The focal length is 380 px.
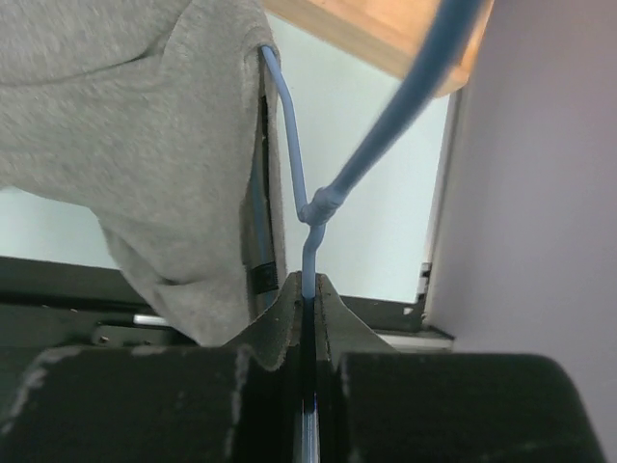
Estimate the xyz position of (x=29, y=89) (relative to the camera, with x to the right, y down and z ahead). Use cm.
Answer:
(-21.5, -10.9, 28.2)

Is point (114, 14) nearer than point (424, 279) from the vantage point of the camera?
Yes

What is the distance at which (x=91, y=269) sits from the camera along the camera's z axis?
1.202ft

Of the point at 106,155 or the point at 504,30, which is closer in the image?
the point at 106,155

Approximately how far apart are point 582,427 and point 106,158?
12.91 inches

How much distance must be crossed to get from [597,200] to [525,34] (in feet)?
0.739

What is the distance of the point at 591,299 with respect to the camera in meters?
0.328

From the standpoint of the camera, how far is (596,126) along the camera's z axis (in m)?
0.345

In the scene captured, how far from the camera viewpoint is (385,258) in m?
0.456

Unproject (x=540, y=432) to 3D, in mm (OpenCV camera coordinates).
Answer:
(18, 16, 30)

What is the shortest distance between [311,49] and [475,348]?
390mm

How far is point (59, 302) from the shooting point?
35.9 centimetres

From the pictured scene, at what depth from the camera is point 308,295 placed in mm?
114

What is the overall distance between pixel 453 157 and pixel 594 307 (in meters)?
0.230

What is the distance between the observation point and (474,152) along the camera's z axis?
1.565ft

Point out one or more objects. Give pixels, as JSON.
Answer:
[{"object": "pale blue hanger", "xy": [293, 141]}]

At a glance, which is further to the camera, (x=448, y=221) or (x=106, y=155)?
(x=448, y=221)

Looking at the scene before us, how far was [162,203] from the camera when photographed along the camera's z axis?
0.290 meters
